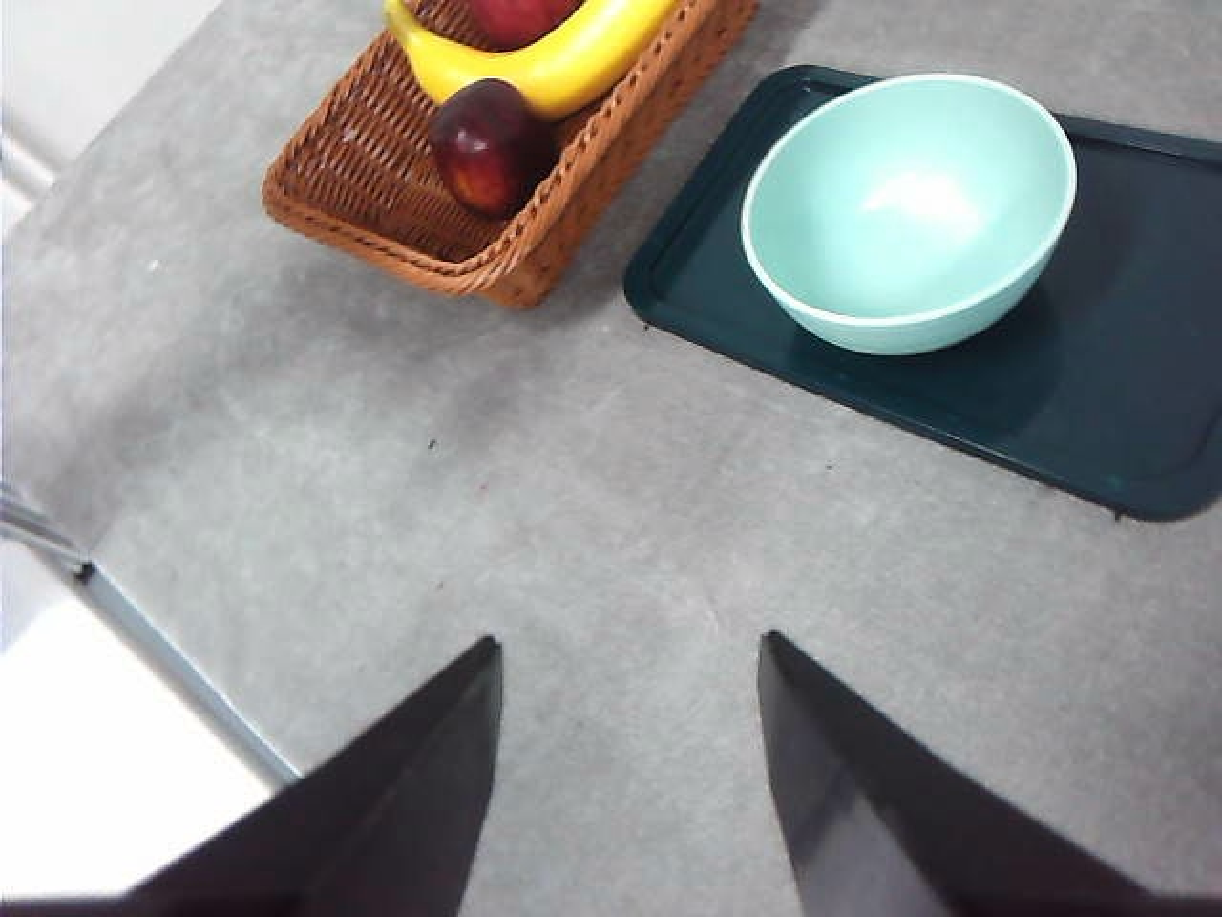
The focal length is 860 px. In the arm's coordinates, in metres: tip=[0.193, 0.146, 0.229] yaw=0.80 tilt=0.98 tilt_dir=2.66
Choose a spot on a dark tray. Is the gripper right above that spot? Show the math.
Dark tray: pixel (1089, 392)
Spot straight below the gripper: (864, 851)
Error right in the image ≈ 0.105 m
Error up in the image ≈ 0.153 m
Image right, in the arm's axes = (cos(yaw), sin(yaw)) = (cos(0.80), sin(0.80)) = (0.697, 0.717)
Image up, in the arm's axes = (-sin(yaw), cos(yaw)) = (-0.717, 0.697)
Move = error right · image right + error up · image up = 0.105 · (0.697, 0.717) + 0.153 · (-0.717, 0.697) = (-0.037, 0.182) m
New position = tip + move = (0.193, 0.146) + (-0.037, 0.182) = (0.156, 0.328) m
Length of the move = √((-0.037)² + 0.182²) = 0.186 m
Lined up (within 0.02 m)? 0.186 ≥ 0.02, so no
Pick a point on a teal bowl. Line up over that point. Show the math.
Teal bowl: pixel (905, 211)
Spot straight below the gripper: (864, 851)
Error right in the image ≈ 0.055 m
Error up in the image ≈ 0.254 m
Image right, in the arm's axes = (cos(yaw), sin(yaw)) = (cos(0.80), sin(0.80)) = (0.697, 0.717)
Image up, in the arm's axes = (-sin(yaw), cos(yaw)) = (-0.717, 0.697)
Move = error right · image right + error up · image up = 0.055 · (0.697, 0.717) + 0.254 · (-0.717, 0.697) = (-0.144, 0.216) m
New position = tip + move = (0.193, 0.146) + (-0.144, 0.216) = (0.049, 0.362) m
Length of the move = √((-0.144)² + 0.216²) = 0.260 m
Lined up already (within 0.02 m)? 0.260 ≥ 0.02, so no
